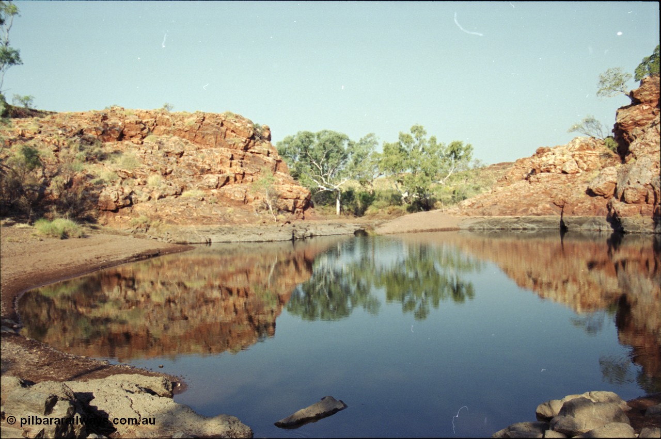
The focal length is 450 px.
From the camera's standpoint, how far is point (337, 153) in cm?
5353

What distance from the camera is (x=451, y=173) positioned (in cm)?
4962

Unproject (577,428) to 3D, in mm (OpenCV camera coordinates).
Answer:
(2939, 2493, 5352)

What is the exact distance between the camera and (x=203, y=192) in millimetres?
38094

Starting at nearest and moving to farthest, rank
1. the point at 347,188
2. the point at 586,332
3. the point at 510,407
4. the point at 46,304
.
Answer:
1. the point at 510,407
2. the point at 586,332
3. the point at 46,304
4. the point at 347,188

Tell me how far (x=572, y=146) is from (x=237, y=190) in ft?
104

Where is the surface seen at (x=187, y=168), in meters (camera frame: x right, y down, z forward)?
(-12.73, -4.54, 39.88)

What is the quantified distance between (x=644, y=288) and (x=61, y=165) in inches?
1361

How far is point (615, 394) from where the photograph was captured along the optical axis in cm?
646

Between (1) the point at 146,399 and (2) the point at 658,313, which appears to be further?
(2) the point at 658,313

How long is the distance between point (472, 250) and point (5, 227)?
2508 centimetres

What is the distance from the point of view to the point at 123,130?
4047 centimetres

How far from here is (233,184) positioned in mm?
40625

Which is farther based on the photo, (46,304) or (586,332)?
(46,304)

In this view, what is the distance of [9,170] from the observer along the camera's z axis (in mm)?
27625

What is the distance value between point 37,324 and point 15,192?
767 inches

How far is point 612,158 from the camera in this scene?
128ft

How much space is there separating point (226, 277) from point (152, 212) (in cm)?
1768

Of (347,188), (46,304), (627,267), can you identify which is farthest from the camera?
(347,188)

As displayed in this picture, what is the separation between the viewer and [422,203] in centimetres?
5206

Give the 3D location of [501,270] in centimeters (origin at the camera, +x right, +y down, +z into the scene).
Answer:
(741, 220, 1950)

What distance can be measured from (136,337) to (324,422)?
6.27 meters

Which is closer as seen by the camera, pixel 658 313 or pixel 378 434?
pixel 378 434
